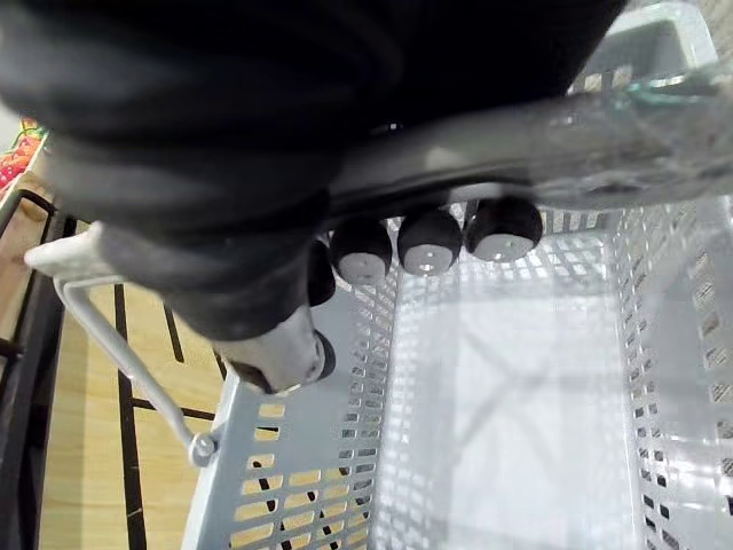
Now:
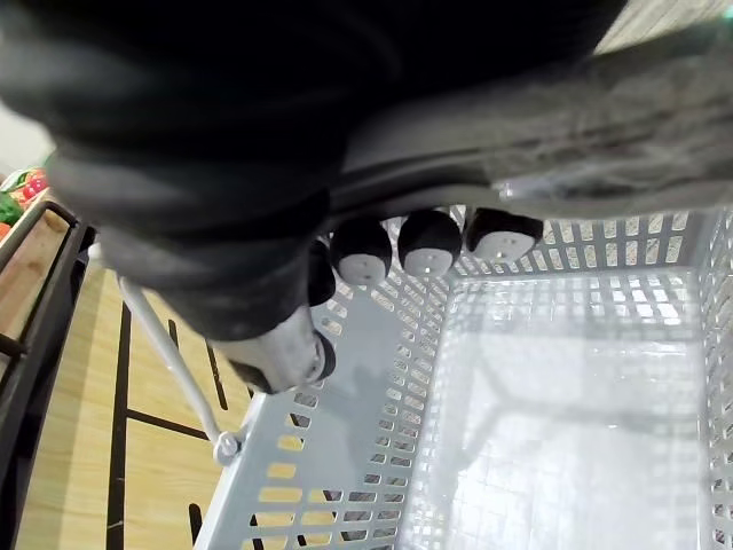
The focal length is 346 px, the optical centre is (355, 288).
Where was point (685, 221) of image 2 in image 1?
hidden
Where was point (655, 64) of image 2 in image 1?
on the gripper
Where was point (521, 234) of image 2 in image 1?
on the gripper
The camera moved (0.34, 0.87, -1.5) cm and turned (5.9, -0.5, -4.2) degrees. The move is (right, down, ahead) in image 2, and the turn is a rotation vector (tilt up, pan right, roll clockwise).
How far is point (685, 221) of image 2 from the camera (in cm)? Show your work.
In image 1: hidden, so can't triangulate
Depth ~ 24.1 cm
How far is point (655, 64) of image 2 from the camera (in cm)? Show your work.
In image 1: it moves with the camera, so can't triangulate
Depth ~ 5.1 cm
